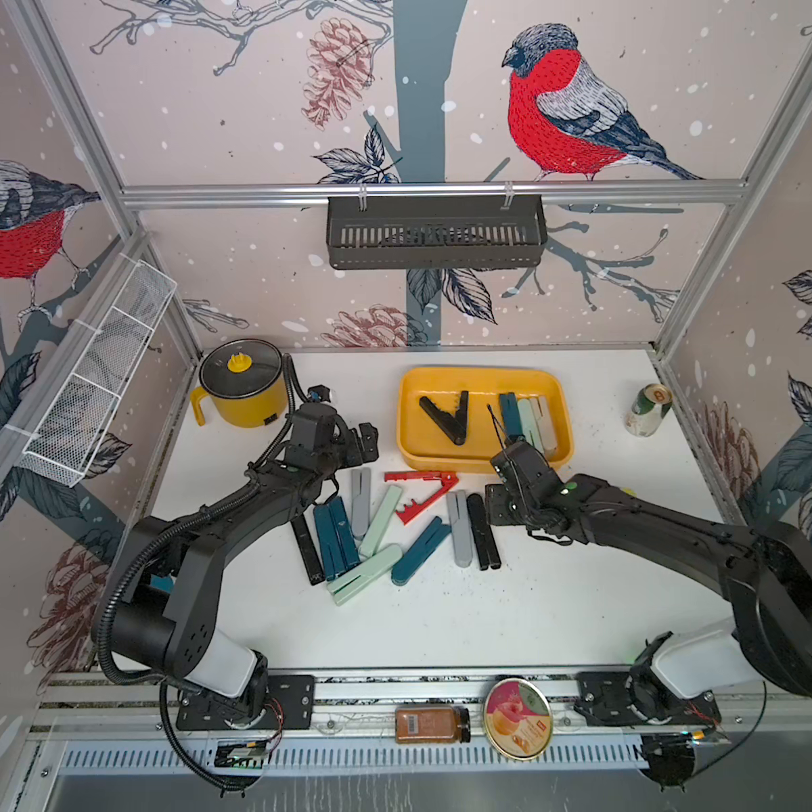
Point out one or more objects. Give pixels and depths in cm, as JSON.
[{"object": "dark teal angled pruning pliers", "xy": [434, 535], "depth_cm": 90.2}, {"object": "white wire mesh shelf", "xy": [68, 432], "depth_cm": 80.9}, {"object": "round pink tin lid", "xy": [518, 718], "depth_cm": 70.0}, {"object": "brown rectangular box", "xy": [412, 725], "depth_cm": 69.1}, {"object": "red open pruning pliers", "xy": [410, 512], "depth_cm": 94.2}, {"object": "black left pruning pliers", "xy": [314, 573], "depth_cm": 85.8}]
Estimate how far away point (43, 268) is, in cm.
78.2
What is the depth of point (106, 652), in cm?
40.7
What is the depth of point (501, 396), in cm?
112.9
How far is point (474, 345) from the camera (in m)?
1.27
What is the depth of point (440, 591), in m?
0.85
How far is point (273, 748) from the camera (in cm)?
71.5
